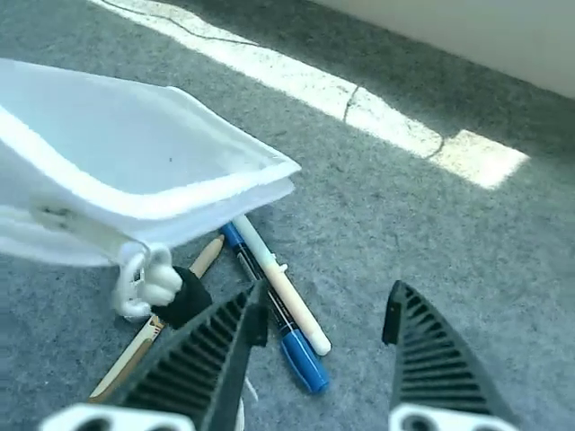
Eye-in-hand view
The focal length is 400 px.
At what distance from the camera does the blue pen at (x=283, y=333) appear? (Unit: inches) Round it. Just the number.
11
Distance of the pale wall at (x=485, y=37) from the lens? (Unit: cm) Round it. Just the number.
41
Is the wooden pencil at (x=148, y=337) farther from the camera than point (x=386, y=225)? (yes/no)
No.
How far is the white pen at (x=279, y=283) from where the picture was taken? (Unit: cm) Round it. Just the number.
28
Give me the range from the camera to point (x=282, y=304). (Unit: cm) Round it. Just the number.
28
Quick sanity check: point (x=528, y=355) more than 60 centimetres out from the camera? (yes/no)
No.
